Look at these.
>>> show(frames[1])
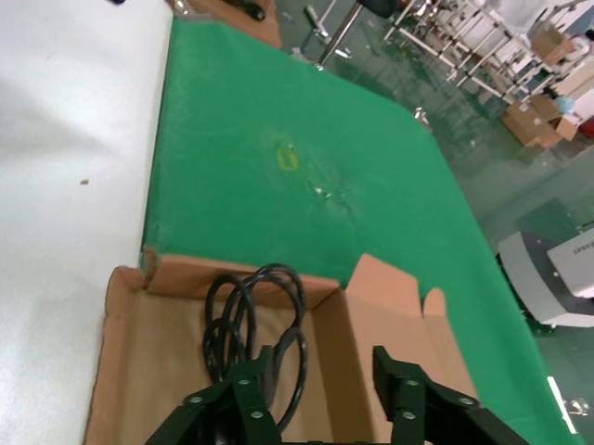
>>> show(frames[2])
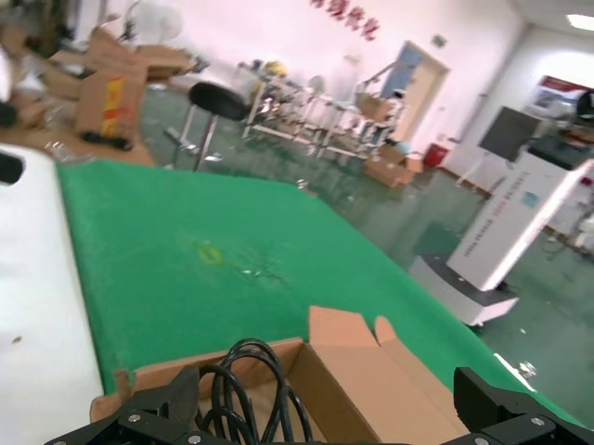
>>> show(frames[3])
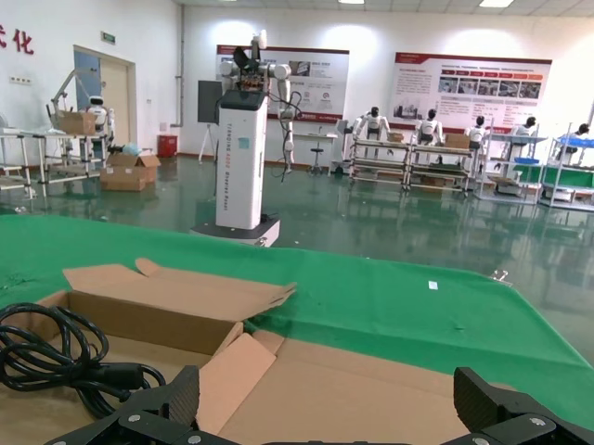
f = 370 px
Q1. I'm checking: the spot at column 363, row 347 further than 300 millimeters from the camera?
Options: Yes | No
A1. Yes

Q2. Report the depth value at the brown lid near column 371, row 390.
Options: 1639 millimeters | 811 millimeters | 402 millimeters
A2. 402 millimeters

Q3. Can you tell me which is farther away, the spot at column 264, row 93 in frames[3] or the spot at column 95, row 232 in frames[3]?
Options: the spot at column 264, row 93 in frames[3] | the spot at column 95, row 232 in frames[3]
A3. the spot at column 264, row 93 in frames[3]

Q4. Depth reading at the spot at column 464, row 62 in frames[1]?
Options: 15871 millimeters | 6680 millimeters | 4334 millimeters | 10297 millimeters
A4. 4334 millimeters

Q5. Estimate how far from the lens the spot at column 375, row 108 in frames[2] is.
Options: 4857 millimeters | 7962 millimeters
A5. 4857 millimeters

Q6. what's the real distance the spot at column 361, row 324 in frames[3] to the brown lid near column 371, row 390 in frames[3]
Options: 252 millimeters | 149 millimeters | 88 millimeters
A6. 149 millimeters

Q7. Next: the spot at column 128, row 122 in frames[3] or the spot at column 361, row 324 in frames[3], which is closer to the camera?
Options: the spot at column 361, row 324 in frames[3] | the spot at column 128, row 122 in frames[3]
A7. the spot at column 361, row 324 in frames[3]

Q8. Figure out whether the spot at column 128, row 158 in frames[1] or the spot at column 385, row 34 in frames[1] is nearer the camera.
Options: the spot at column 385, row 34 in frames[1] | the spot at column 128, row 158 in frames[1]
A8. the spot at column 128, row 158 in frames[1]

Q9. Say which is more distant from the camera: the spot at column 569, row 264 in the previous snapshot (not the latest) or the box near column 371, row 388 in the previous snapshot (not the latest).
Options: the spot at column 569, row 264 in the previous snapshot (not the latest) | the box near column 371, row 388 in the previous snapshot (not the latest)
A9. the spot at column 569, row 264 in the previous snapshot (not the latest)

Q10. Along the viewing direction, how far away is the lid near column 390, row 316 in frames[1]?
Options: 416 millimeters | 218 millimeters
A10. 416 millimeters

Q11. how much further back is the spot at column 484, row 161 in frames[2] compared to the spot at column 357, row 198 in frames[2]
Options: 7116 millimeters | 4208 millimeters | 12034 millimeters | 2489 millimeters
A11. 2489 millimeters

